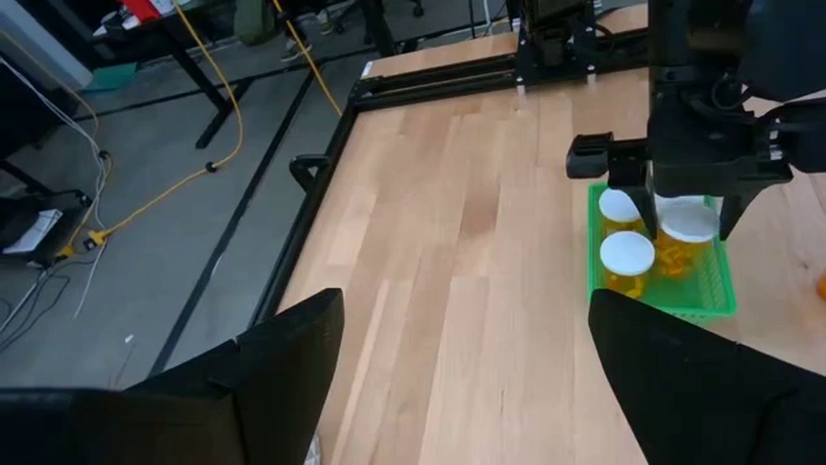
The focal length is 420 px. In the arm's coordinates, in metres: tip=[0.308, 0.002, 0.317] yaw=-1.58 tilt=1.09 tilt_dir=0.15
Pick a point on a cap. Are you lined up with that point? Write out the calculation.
Cap: pixel (689, 221)
Going straight down, the gripper lands: below the image
Offset right in the image: about 0.166 m
Offset up in the image: about 0.186 m
Image right, in the arm's axes = (cos(yaw), sin(yaw)) = (cos(-1.58), sin(-1.58)) = (-0.009, -1.000)
Image up, in the arm's axes = (-sin(yaw), cos(yaw)) = (1.000, -0.009)
Move = offset right * image right + offset up * image up = 0.166 * (-0.009, -1.000) + 0.186 * (1.000, -0.009) = (0.185, -0.168) m
New position = tip + move = (0.308, 0.002) + (0.185, -0.168) = (0.493, -0.166) m
Distance to move = sqrt(0.185^2 + (-0.168)^2) = 0.250 m
Lined up (within 0.02 m)? 0.250 >= 0.02, so no
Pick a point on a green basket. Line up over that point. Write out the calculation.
Green basket: pixel (698, 299)
Going straight down, the gripper lands: below the image
Offset right in the image: about 0.179 m
Offset up in the image: about 0.159 m
Image right, in the arm's axes = (cos(yaw), sin(yaw)) = (cos(-1.58), sin(-1.58)) = (-0.009, -1.000)
Image up, in the arm's axes = (-sin(yaw), cos(yaw)) = (1.000, -0.009)
Move = offset right * image right + offset up * image up = 0.179 * (-0.009, -1.000) + 0.159 * (1.000, -0.009) = (0.157, -0.180) m
New position = tip + move = (0.308, 0.002) + (0.157, -0.180) = (0.465, -0.178) m
Distance to move = sqrt(0.157^2 + (-0.180)^2) = 0.239 m
Already lined up (within 0.02 m)? 0.239 >= 0.02, so no
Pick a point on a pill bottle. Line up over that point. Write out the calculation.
Pill bottle: pixel (626, 249)
Going straight down, the gripper lands: below the image
Offset right in the image: about 0.118 m
Offset up in the image: about 0.189 m
Image right, in the arm's axes = (cos(yaw), sin(yaw)) = (cos(-1.58), sin(-1.58)) = (-0.009, -1.000)
Image up, in the arm's axes = (-sin(yaw), cos(yaw)) = (1.000, -0.009)
Move = offset right * image right + offset up * image up = 0.118 * (-0.009, -1.000) + 0.189 * (1.000, -0.009) = (0.188, -0.120) m
New position = tip + move = (0.308, 0.002) + (0.188, -0.120) = (0.496, -0.118) m
Distance to move = sqrt(0.188^2 + (-0.120)^2) = 0.223 m
Already lined up (within 0.02 m)? 0.223 >= 0.02, so no
